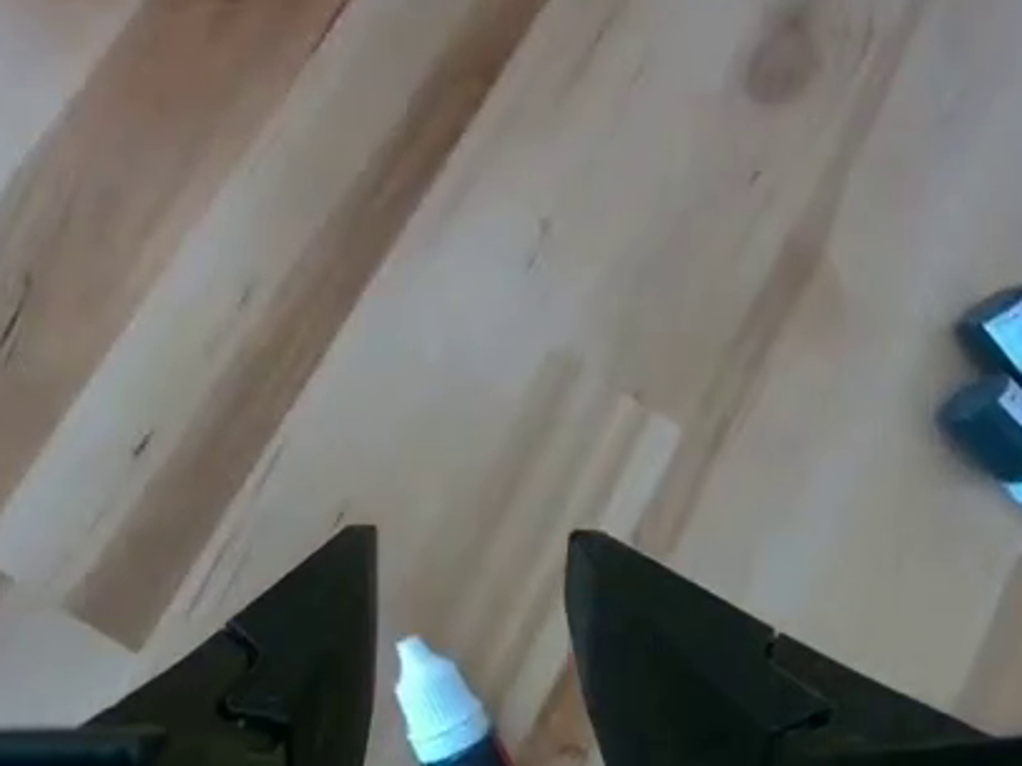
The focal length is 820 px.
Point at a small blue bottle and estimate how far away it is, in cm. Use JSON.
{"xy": [465, 762], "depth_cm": 17.5}
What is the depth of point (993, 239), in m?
0.228
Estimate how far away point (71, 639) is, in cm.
18.5
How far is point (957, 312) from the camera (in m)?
0.223
